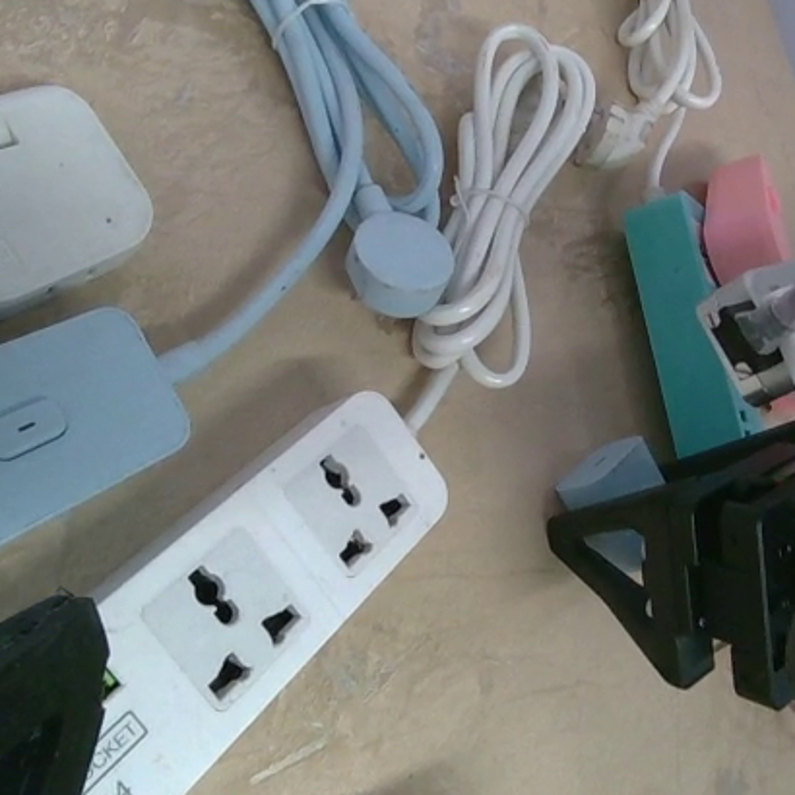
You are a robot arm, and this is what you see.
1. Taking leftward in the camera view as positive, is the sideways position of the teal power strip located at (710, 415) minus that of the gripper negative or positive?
negative
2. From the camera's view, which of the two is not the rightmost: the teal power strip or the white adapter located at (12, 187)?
the white adapter
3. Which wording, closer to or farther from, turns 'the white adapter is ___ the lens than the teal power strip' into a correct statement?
closer to
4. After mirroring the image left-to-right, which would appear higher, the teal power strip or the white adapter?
the white adapter
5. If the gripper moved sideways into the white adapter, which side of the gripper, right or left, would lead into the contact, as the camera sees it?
left
